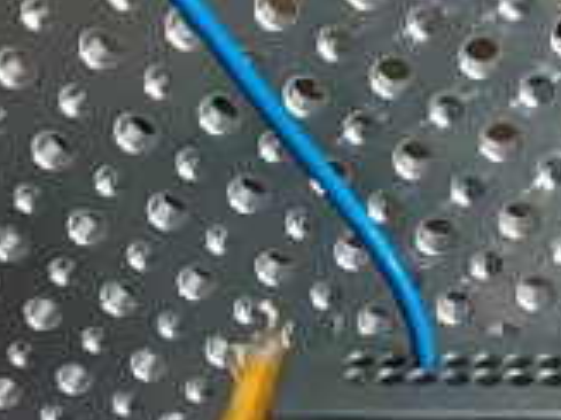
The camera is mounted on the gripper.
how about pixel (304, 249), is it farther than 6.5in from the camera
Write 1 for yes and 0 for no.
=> 1
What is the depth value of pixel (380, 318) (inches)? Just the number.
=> 10.0
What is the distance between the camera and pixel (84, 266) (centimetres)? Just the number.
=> 26.1
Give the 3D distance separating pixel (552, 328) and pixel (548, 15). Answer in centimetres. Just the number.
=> 7.8
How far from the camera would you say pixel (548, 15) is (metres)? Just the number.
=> 0.214
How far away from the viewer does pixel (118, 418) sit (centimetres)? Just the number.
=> 28.1
